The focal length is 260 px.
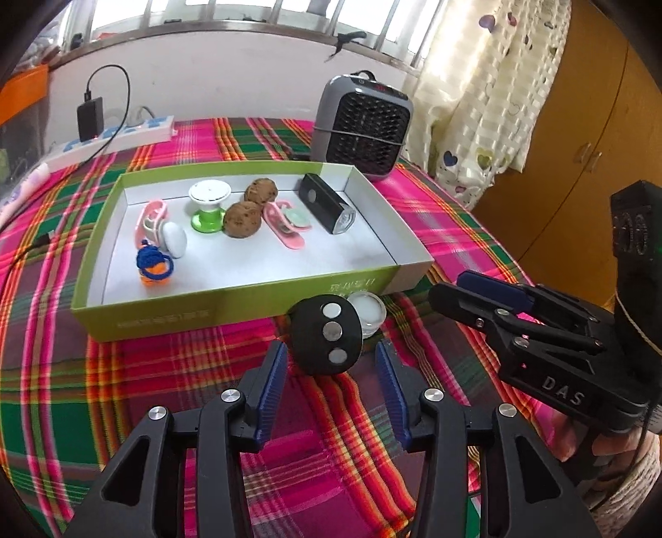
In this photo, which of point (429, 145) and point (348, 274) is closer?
point (348, 274)

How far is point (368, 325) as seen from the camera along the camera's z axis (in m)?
0.152

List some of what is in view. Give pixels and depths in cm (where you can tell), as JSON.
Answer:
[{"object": "wooden cabinet", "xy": [579, 145]}, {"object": "black charger", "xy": [89, 120]}, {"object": "grey fan heater", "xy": [362, 128], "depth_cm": 25.3}, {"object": "small clear white jar", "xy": [367, 313]}, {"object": "black bike light", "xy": [327, 203], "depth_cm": 21.7}, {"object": "green box", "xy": [232, 296], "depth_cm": 12.3}]

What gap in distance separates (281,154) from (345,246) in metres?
0.195

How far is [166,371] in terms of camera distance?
112mm

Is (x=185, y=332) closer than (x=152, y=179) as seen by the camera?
Yes

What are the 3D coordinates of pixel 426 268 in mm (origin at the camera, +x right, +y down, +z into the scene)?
(74, -10, 187)

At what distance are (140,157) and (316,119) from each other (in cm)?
23.8

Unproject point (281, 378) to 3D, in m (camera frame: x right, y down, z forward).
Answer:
(-0.021, 0.041, 0.101)

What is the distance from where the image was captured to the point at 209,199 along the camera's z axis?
163mm

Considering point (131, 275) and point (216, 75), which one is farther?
point (216, 75)

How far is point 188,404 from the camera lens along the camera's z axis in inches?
4.18

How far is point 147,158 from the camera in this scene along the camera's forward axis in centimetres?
24.1

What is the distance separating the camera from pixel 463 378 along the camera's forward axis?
0.531ft

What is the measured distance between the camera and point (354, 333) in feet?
0.453

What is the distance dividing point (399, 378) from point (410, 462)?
77 mm

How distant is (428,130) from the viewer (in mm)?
608

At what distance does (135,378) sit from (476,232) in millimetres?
416
